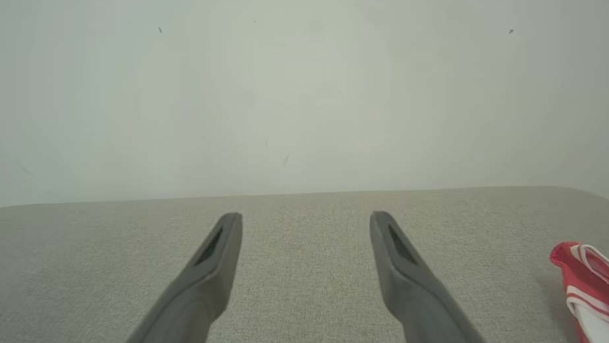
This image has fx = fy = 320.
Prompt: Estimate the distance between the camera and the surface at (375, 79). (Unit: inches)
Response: 21.2 in

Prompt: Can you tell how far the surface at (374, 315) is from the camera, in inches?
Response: 9.2 in

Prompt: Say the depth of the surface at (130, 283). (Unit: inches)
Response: 11.5 in

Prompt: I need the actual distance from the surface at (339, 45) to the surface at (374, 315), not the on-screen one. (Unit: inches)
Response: 16.7 in

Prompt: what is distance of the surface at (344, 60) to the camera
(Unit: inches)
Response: 21.0 in

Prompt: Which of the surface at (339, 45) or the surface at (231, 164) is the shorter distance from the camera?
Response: The surface at (339, 45)

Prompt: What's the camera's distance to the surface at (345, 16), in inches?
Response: 20.2 in

